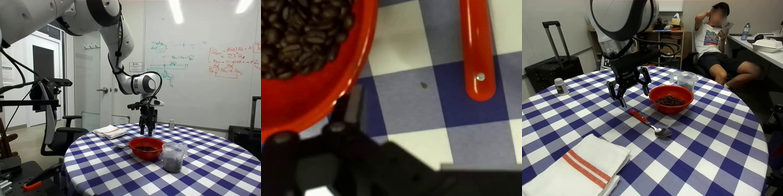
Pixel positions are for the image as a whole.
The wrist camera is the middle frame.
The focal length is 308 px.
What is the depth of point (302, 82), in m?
0.197
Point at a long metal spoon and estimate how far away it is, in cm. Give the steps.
Position in the image: (475, 10)
Edges: (459, 6), (487, 4)
Size in pixels = √((487 - 459)² + (6 - 4)²) = 28 px
Physical size ≈ 1.6 cm
Depth = focal length · physical size / size in pixels = 308 · 1.6 / 28 = 17.6 cm
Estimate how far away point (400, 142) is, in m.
0.212
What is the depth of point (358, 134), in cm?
11.4
